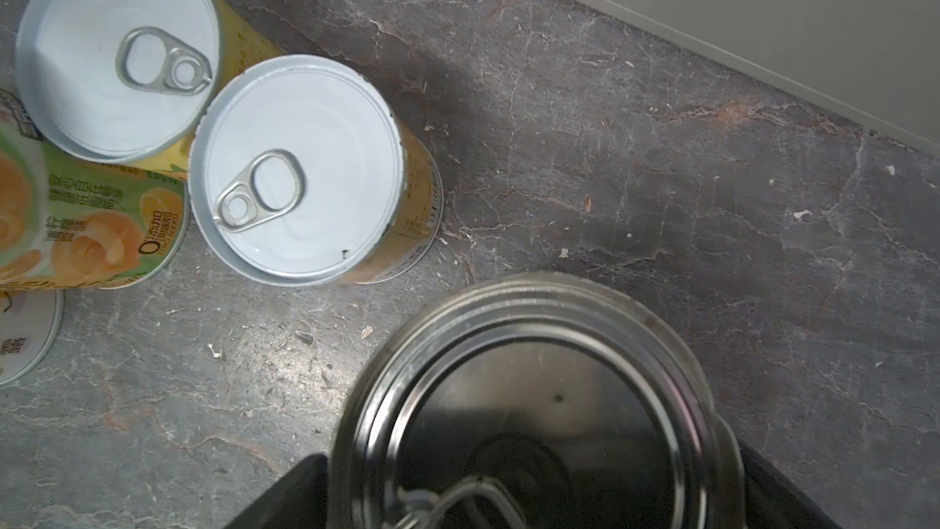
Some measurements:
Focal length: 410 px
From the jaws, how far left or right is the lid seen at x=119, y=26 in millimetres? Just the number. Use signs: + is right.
-144

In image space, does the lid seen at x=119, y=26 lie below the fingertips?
no

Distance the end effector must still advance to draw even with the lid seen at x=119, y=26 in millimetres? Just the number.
106

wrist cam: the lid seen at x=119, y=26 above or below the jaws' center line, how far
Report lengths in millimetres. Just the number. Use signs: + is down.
-87

